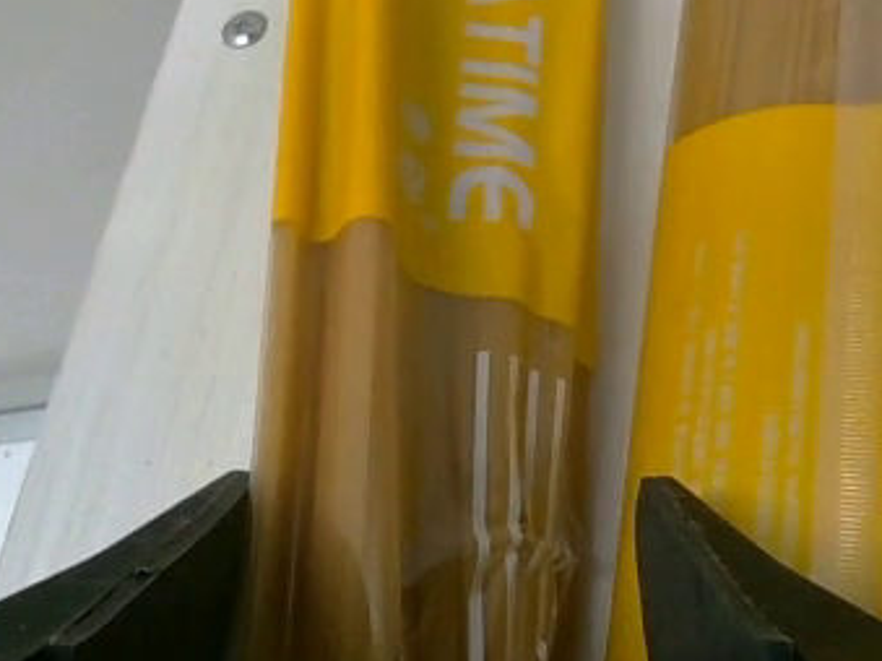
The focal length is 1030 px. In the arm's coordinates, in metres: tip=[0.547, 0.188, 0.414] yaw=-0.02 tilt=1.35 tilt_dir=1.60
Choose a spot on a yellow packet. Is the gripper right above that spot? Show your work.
Yellow packet: pixel (422, 415)
Going straight down, the gripper lands at: (455, 507)
Error right in the picture ~ -0.004 m
Error up in the picture ~ 0.014 m
Picture right, in the arm's axes = (cos(yaw), sin(yaw)) = (cos(-0.02), sin(-0.02)) = (1.000, -0.020)
Picture up, in the arm's axes = (-sin(yaw), cos(yaw)) = (0.020, 1.000)
Move = error right * picture right + error up * picture up = -0.004 * (1.000, -0.020) + 0.014 * (0.020, 1.000) = (-0.004, 0.014) m
New position = tip + move = (0.547, 0.188) + (-0.004, 0.014) = (0.543, 0.202) m
Distance to move = sqrt((-0.004)**2 + 0.014**2) = 0.015 m
Lined up (within 0.02 m)? 0.015 < 0.02, so yes
